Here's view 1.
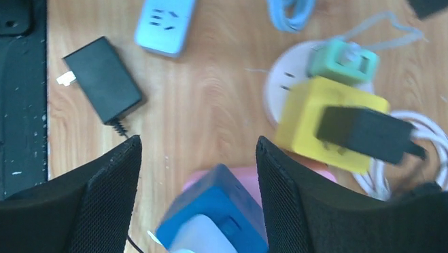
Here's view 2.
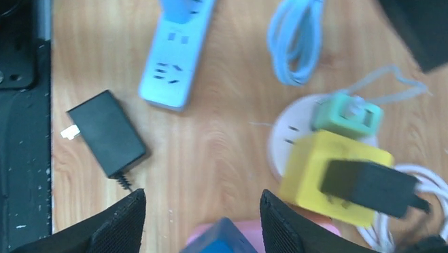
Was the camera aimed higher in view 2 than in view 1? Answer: Yes.
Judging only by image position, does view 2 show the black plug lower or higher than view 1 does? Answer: Lower.
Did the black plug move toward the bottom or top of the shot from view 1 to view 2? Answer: Bottom.
